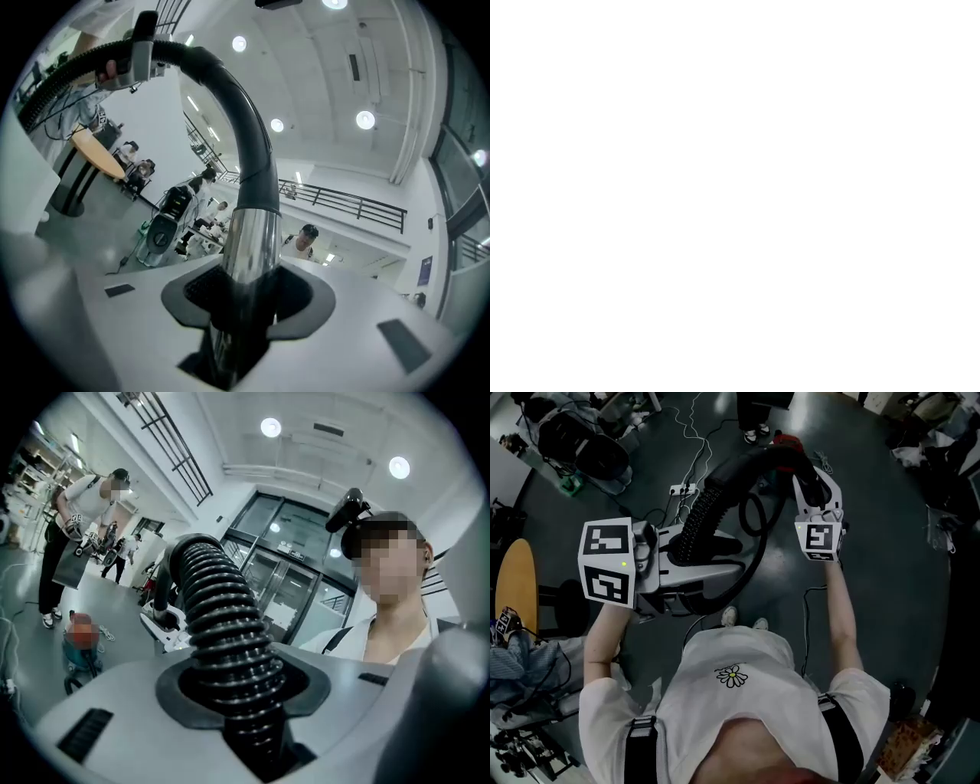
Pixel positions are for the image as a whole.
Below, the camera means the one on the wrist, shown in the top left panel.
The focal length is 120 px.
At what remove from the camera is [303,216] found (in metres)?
2.999

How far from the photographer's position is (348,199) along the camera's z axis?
2818mm

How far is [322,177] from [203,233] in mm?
4226

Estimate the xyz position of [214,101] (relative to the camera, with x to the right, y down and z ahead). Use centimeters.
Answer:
(-193.7, -551.4, 534.8)

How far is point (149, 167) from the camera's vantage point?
109.16 inches

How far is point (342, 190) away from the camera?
3089 mm

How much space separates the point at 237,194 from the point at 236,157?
4346 millimetres

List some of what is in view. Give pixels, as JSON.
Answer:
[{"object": "shiny chrome tube", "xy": [249, 246]}]

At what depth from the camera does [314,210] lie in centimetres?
284.6

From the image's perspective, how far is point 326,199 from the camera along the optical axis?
3090 mm

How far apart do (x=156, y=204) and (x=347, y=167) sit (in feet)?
22.280

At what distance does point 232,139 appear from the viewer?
7251 millimetres

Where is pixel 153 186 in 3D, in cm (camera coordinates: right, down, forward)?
(-299.3, -37.4, 307.9)

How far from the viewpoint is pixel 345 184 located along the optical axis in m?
3.154
